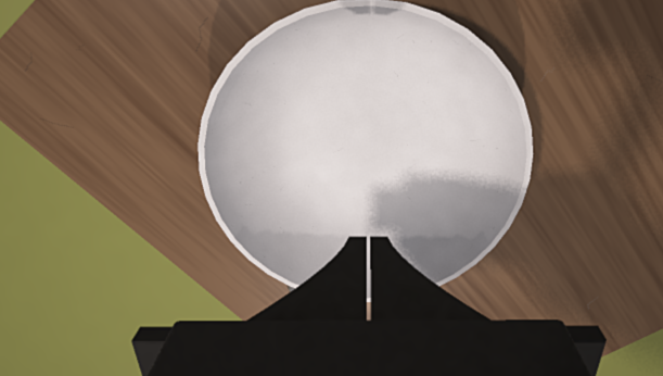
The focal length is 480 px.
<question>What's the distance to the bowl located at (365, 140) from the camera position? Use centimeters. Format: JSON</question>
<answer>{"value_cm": 27.5}</answer>
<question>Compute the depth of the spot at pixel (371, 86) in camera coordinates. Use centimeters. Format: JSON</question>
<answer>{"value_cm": 25.9}</answer>
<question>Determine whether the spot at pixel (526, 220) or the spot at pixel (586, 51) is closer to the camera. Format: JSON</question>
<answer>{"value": "spot at pixel (586, 51)"}</answer>
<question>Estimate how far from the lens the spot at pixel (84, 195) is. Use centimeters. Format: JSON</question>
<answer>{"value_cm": 30.8}</answer>
